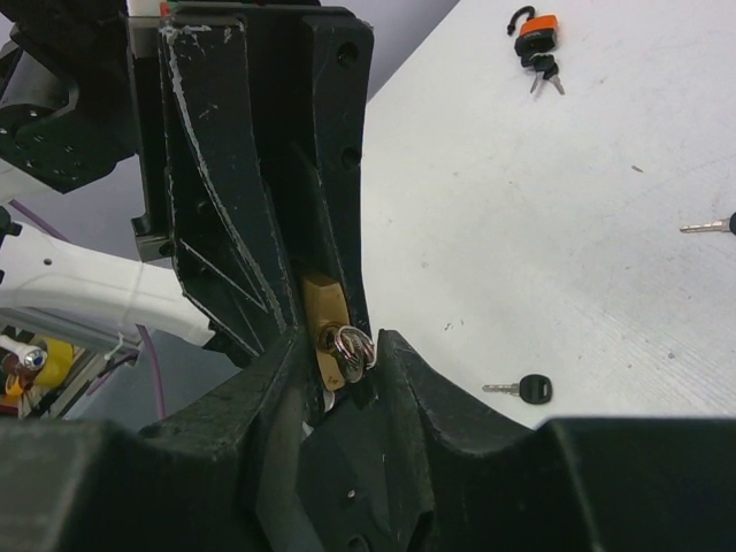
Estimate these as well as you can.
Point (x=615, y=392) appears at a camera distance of 0.418 m.
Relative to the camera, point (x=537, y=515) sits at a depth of 0.035 m.
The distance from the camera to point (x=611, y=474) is 0.032 m.
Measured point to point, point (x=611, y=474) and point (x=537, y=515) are 0.006 m apart.
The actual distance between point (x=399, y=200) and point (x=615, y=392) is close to 0.332 m.
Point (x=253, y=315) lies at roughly 0.173 m from the camera.
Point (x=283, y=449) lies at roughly 0.097 m from the camera.
